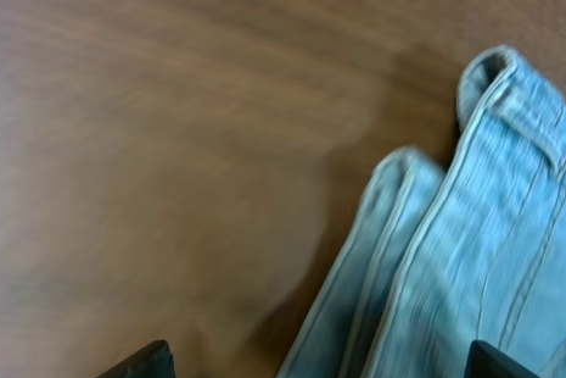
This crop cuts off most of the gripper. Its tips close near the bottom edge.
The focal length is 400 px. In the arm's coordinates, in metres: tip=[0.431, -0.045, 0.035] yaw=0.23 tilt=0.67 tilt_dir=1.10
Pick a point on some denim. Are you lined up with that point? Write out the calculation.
Denim: at (554, 267)
Where the gripper would land if lowered straight down: (257, 322)
Gap right in the image ≈ 0.158 m
Gap up in the image ≈ 0.014 m
Image right, in the arm's axes = (cos(yaw), sin(yaw)) = (cos(0.23), sin(0.23)) = (0.974, 0.228)
Image up, in the arm's axes = (-sin(yaw), cos(yaw)) = (-0.228, 0.974)
Move = gap right · image right + gap up · image up = 0.158 · (0.974, 0.228) + 0.014 · (-0.228, 0.974) = (0.151, 0.050) m
Target = tip + move = (0.431, -0.045) + (0.151, 0.050) = (0.582, 0.005) m
Length of the move = √(0.151² + 0.050²) = 0.159 m
Lined up (within 0.02 m)? 0.159 ≥ 0.02, so no
